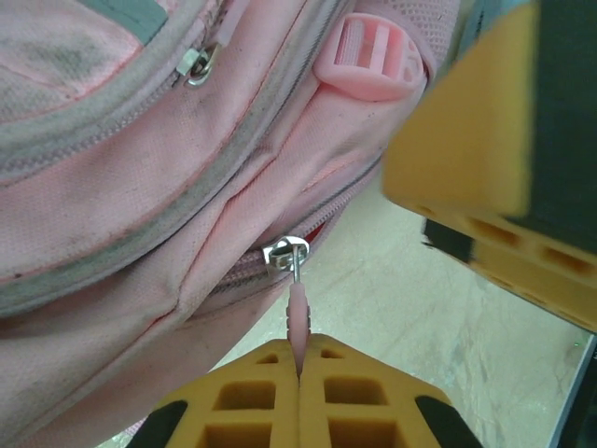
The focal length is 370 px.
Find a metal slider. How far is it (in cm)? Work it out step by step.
Position in the image: (286, 253)
Opposite edges: (278, 271), (290, 236)
Size in pixels = √((290 − 278)² + (271 − 236)²) = 37 px
Physical size ≈ 1.3 cm
Depth = focal length × physical size ÷ size in pixels = 370 × 1.3 ÷ 37 = 13.0 cm
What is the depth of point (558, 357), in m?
0.271
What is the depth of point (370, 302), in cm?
19.0
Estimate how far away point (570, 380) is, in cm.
27.4
